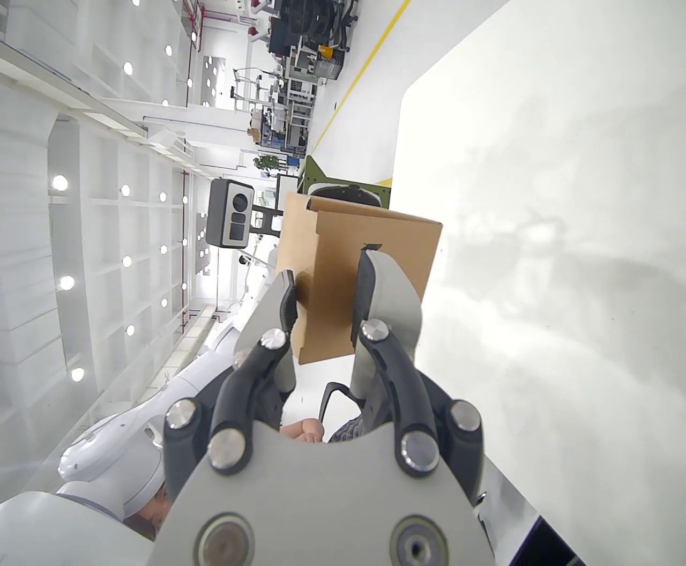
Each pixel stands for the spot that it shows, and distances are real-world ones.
d(the spot at (x=157, y=344), the spot at (x=154, y=358)) - 0.29 m
measured depth of the spot at (x=520, y=39) - 0.29 m
the spot at (x=138, y=267) distance to camera - 4.78 m
estimated 3D distance, the spot at (x=151, y=163) to the spot at (x=520, y=39) - 6.49 m
camera range to the spot at (x=157, y=344) - 5.30 m
